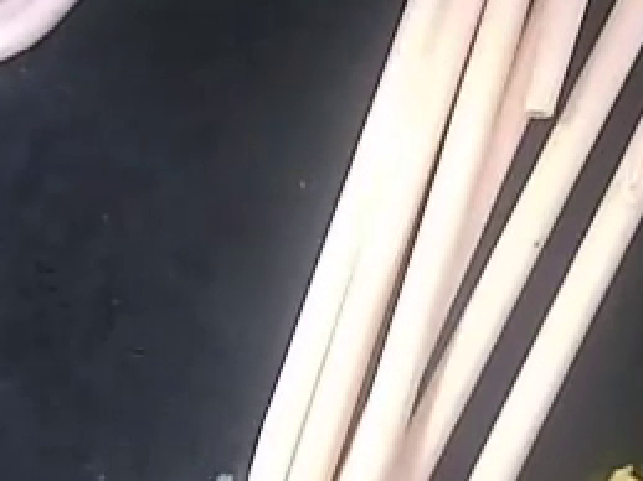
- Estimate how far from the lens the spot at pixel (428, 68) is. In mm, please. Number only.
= 159
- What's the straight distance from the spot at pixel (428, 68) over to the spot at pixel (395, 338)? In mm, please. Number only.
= 38
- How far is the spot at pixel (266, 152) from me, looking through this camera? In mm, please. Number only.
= 165
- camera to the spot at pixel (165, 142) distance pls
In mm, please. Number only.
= 167
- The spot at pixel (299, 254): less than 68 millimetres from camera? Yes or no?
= No
